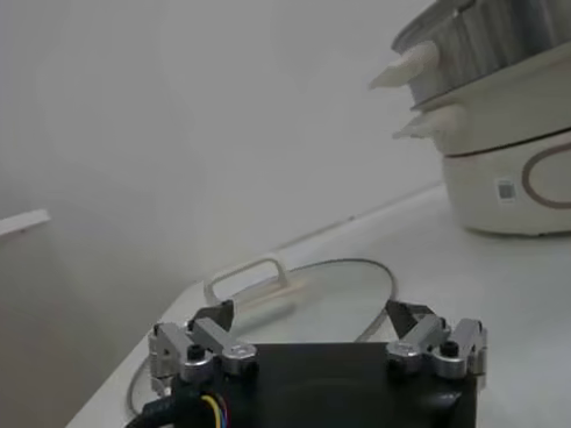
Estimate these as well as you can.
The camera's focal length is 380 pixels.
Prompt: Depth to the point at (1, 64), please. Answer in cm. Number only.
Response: 69.5

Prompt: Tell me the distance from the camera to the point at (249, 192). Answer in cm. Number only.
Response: 72.7

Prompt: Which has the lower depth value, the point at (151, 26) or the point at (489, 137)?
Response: point at (489, 137)

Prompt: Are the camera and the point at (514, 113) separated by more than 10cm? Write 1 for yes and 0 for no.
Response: 1

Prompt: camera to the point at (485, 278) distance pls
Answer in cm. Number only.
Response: 30.9

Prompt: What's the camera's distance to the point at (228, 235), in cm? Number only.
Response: 74.1

